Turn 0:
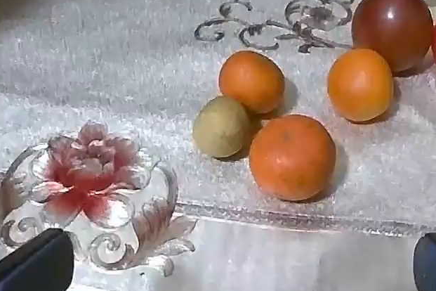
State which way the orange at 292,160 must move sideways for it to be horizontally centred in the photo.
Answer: left
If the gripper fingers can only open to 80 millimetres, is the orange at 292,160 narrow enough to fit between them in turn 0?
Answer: yes
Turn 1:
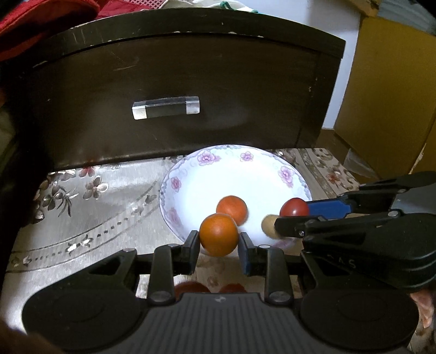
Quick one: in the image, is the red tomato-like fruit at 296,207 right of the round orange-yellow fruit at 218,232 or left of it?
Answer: right
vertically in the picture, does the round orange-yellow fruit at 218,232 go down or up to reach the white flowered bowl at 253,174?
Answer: up
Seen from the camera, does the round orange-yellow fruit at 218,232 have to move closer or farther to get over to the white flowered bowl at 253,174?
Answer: farther
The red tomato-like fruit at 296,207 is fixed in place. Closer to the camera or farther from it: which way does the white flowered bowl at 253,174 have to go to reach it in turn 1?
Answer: closer
